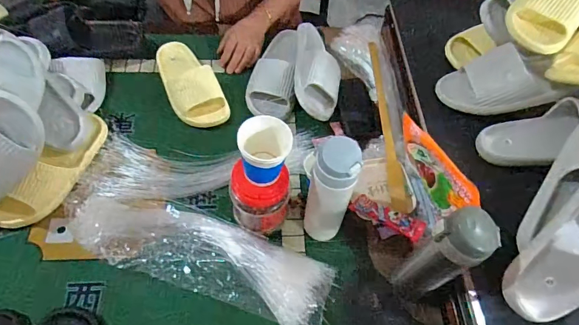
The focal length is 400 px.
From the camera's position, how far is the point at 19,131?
0.65 metres

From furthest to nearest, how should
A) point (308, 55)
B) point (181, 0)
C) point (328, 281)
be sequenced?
point (181, 0) > point (308, 55) > point (328, 281)

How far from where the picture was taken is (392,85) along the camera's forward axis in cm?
90.7

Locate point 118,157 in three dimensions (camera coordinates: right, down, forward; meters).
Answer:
(-0.329, -0.010, 0.776)

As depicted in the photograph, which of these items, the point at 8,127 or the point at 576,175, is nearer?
the point at 576,175

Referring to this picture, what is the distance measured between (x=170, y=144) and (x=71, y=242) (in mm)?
256

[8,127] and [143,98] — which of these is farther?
[143,98]

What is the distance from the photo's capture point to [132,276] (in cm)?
65.0

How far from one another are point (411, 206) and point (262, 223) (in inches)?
10.02

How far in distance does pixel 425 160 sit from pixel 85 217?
1.762 feet

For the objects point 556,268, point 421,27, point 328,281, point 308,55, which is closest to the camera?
point 556,268

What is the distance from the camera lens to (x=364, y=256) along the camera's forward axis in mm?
693

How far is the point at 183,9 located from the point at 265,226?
2.030 feet

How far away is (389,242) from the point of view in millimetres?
701

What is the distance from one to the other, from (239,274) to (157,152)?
12.29 inches

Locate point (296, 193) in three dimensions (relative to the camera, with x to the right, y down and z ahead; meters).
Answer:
(0.014, 0.058, 0.749)

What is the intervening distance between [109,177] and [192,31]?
0.46 metres

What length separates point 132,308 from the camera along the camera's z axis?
625 mm

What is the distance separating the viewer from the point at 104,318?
612mm

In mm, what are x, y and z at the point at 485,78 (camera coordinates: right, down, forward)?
(345, -148, 702)

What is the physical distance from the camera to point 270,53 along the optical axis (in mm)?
910

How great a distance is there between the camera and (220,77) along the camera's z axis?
901 millimetres

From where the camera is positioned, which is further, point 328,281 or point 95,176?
point 95,176
